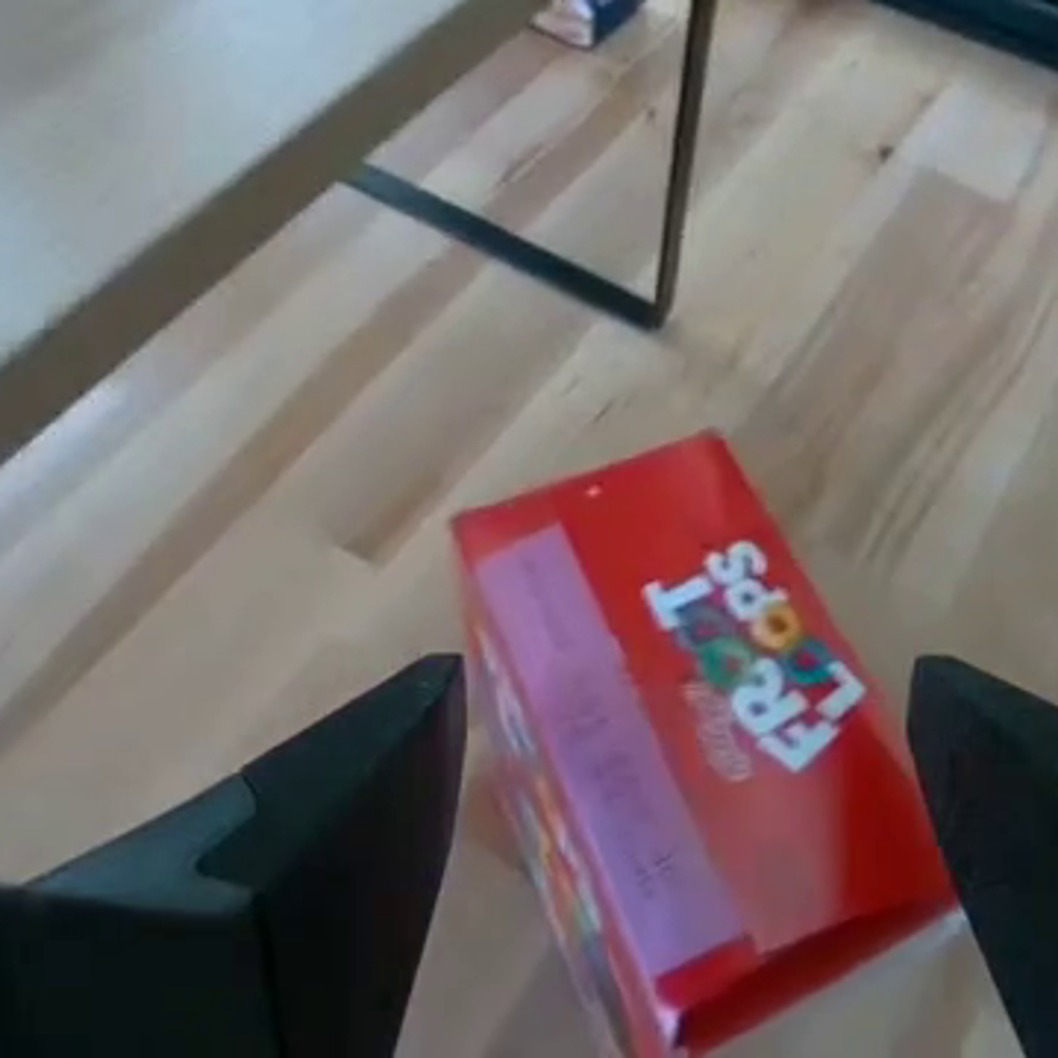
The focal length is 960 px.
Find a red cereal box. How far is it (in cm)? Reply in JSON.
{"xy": [683, 753], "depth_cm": 10.9}
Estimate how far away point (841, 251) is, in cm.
33.0
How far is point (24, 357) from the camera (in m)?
0.107
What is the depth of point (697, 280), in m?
0.319
